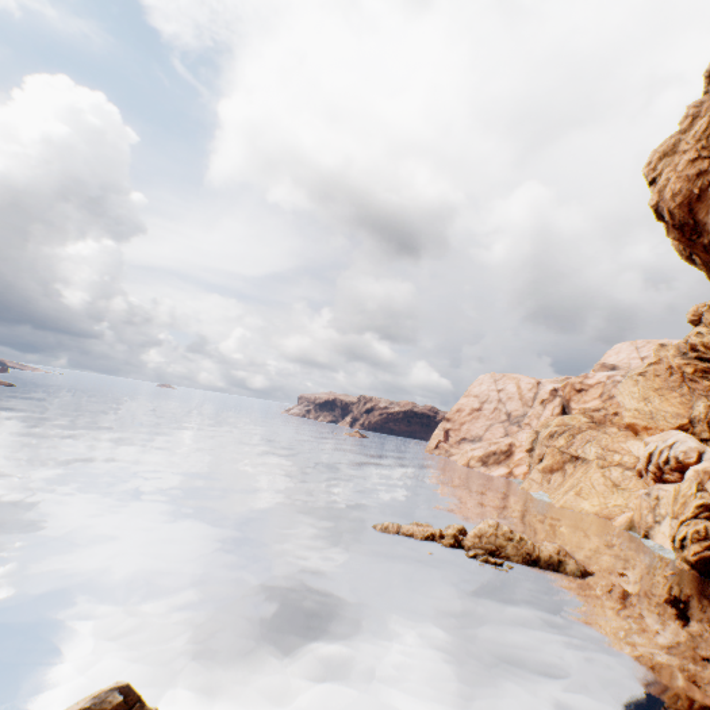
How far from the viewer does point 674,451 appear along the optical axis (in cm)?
5777

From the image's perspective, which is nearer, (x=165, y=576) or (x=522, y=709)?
(x=522, y=709)

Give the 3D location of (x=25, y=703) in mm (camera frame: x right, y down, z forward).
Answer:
(-9868, 10456, 13137)

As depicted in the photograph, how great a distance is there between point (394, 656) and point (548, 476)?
220 feet

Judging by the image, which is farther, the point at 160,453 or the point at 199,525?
the point at 160,453

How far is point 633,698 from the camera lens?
1818 centimetres

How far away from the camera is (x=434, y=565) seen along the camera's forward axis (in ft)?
101

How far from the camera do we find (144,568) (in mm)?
23255

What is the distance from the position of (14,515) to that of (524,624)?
31587mm

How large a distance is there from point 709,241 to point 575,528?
40.3m

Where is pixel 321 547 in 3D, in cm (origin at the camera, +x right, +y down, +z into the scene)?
(-240, 1375, 3100)

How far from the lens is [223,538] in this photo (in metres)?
29.6

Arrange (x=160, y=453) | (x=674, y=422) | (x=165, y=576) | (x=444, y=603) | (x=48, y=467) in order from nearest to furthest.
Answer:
1. (x=165, y=576)
2. (x=444, y=603)
3. (x=48, y=467)
4. (x=160, y=453)
5. (x=674, y=422)

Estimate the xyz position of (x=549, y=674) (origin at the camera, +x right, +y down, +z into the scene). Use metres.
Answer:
(8.63, 14.15, 19.08)

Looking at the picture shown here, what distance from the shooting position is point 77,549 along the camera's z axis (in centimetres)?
2439

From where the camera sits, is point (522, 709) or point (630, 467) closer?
point (522, 709)

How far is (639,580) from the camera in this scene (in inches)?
1368

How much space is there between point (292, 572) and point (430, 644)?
9.11 m

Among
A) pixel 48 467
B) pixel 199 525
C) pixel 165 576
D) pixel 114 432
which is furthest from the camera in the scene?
pixel 114 432

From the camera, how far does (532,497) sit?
2814 inches

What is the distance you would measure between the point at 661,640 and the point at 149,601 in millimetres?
27553

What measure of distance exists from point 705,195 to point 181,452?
6146 cm

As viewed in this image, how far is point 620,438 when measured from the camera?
7327 cm
